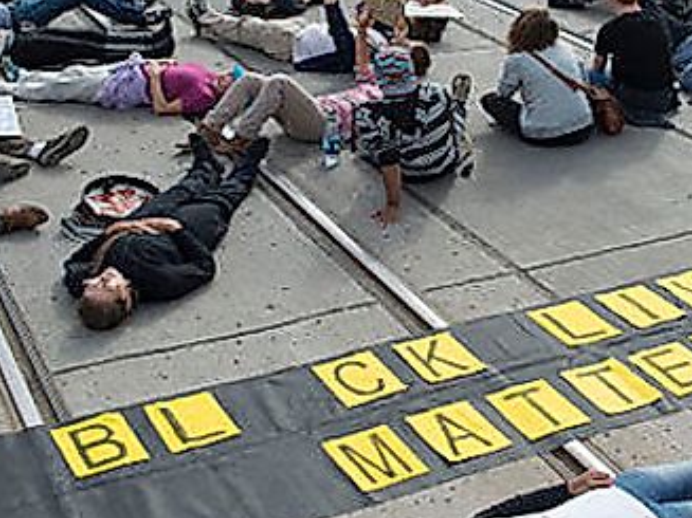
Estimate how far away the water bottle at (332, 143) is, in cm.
853.9
